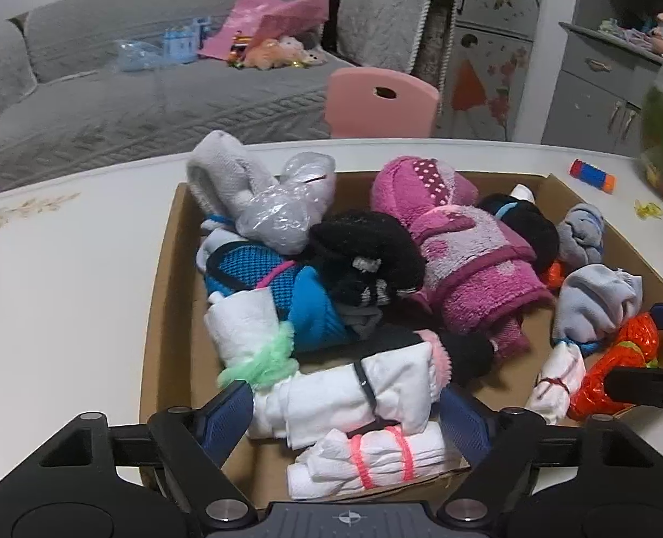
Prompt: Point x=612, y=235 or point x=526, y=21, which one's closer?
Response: point x=612, y=235

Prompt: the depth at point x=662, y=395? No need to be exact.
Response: 0.13 meters

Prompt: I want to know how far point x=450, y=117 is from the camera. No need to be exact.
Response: 1.38 meters

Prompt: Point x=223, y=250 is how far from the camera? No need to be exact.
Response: 0.20 meters

